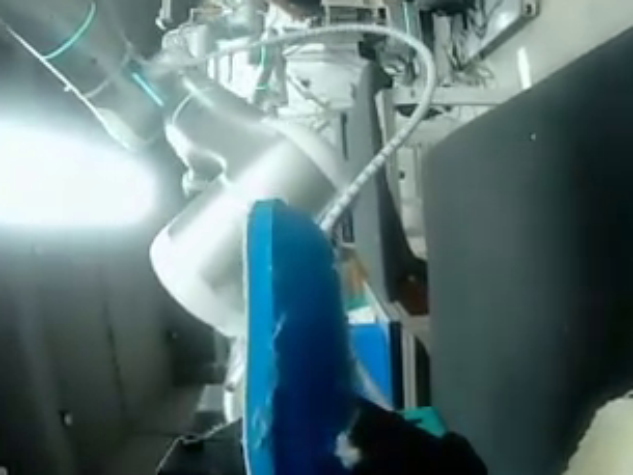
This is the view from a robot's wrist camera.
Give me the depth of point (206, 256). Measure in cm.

37.8 cm

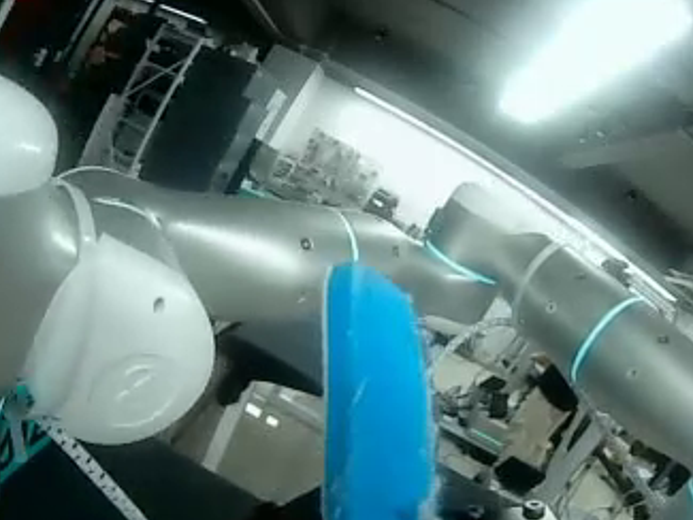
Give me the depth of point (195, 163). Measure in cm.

165.7 cm

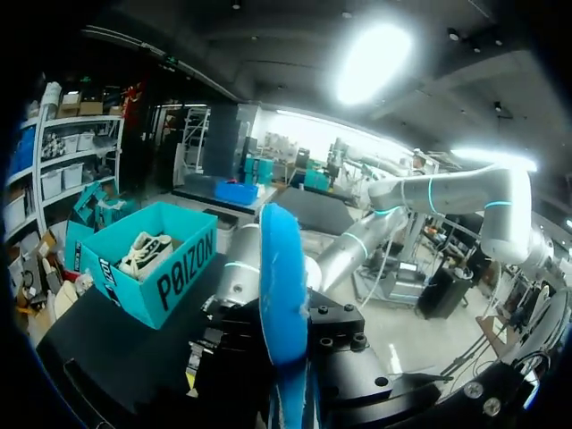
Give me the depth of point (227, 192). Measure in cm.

130.0 cm

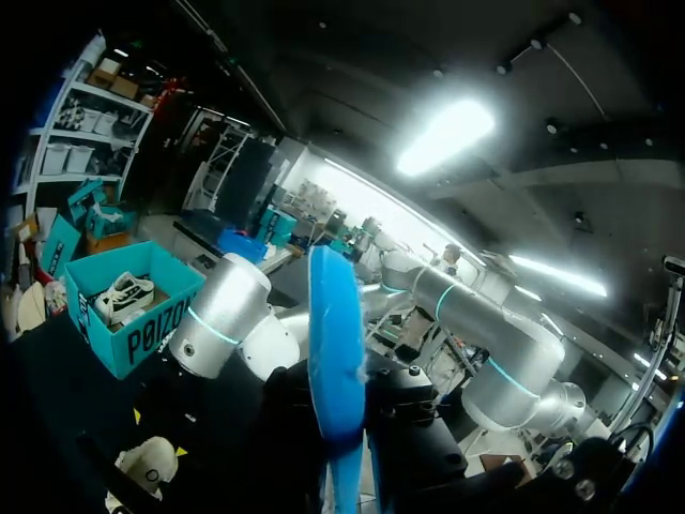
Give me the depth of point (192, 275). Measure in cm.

61.2 cm

